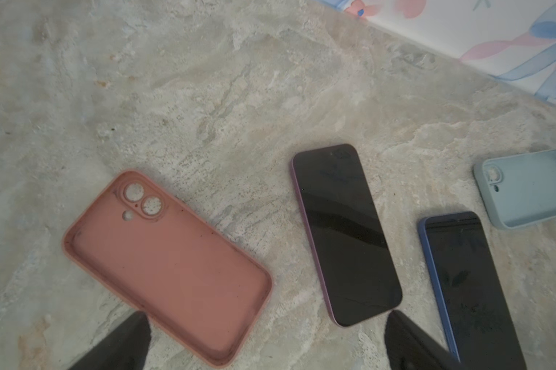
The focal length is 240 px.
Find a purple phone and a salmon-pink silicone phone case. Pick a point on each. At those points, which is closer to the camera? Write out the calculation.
Purple phone: pixel (358, 279), depth ≈ 21.3 cm
Salmon-pink silicone phone case: pixel (160, 257), depth ≈ 19.2 cm
Compare the depths: 19.2 < 21.3
Closer: salmon-pink silicone phone case
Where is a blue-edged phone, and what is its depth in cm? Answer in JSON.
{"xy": [473, 307], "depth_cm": 22.6}
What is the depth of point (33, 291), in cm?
17.1
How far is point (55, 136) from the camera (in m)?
0.20
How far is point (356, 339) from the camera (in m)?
0.21
